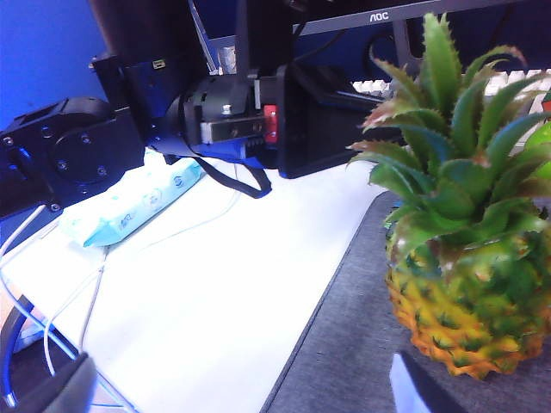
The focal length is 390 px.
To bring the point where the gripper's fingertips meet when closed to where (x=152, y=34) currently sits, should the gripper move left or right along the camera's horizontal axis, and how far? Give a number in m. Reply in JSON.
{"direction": "left", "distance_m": 0.067}

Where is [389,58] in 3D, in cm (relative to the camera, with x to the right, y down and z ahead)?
(18.4, -24.7, 66.3)

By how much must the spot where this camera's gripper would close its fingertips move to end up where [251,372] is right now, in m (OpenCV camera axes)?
(-0.017, 0.112, 0.254)

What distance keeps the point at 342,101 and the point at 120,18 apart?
5.36 inches

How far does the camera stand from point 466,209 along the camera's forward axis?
7.76 inches

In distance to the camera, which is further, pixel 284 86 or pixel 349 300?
pixel 349 300

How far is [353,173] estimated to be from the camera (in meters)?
0.552

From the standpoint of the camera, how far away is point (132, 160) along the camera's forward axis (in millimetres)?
265

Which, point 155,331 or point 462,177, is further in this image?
point 155,331

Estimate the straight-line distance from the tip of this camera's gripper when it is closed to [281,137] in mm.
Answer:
140

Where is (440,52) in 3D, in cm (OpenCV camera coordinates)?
(6.9, -6.6, 17.0)

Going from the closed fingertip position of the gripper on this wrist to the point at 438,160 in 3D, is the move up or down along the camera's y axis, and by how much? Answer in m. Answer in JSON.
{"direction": "up", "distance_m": 0.059}

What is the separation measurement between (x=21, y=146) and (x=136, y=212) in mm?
372

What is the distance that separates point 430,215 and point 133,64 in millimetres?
197

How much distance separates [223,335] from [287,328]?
0.226ft

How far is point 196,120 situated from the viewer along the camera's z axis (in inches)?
9.60

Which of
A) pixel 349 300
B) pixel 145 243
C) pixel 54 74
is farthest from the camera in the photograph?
pixel 54 74

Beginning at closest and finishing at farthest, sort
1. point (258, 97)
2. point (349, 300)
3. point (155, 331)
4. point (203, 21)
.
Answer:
point (258, 97) → point (349, 300) → point (155, 331) → point (203, 21)

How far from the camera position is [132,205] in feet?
1.963

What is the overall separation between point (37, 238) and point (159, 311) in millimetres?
392

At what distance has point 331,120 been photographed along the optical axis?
0.719ft

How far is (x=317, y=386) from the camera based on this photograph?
0.300 metres

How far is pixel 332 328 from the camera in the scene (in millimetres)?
337

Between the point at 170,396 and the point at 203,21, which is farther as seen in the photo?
the point at 203,21

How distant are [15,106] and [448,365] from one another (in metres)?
0.754

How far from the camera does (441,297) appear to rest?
8.71 inches

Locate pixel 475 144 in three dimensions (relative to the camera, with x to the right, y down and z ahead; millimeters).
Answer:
(88, -27, 178)
